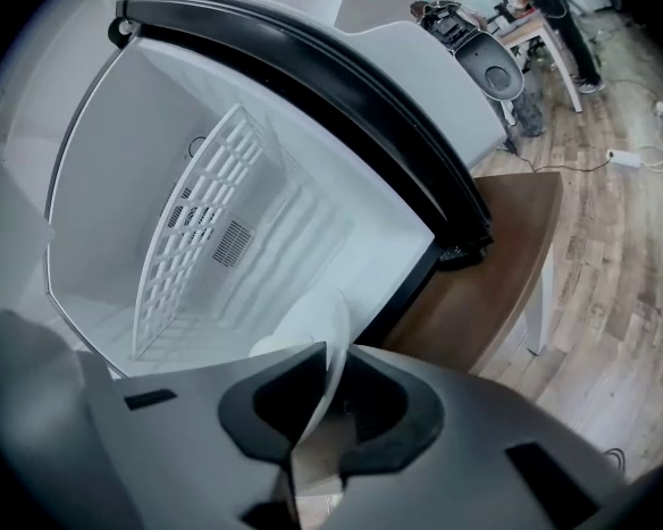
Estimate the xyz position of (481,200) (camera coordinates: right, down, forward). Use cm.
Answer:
(11.8, -5.1, 10.2)

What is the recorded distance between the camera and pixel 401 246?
170 mm

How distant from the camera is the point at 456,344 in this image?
0.121 meters

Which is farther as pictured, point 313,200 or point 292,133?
point 313,200

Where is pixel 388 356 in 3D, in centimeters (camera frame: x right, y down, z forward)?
(3.1, 5.1, 8.5)

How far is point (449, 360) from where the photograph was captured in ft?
0.390

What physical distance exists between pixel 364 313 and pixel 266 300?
0.255m

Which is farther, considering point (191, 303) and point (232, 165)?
point (191, 303)

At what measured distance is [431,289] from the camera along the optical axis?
0.174 m

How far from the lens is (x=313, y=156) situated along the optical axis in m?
0.149

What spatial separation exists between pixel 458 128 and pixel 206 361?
44.7 cm

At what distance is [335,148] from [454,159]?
87mm

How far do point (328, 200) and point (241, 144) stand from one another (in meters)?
0.181

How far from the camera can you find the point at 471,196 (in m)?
0.101

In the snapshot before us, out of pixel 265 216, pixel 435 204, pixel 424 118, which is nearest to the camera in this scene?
pixel 424 118

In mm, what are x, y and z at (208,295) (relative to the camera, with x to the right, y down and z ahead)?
(-269, 67, 330)

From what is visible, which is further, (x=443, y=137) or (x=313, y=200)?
(x=313, y=200)

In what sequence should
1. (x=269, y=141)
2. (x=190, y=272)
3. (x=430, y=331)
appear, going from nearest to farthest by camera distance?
(x=430, y=331), (x=269, y=141), (x=190, y=272)

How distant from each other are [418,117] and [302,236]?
0.278 metres

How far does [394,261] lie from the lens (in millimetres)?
172

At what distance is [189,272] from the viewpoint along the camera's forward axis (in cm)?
24.5

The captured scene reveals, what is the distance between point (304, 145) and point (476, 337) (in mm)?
226

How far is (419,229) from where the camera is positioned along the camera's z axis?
148mm
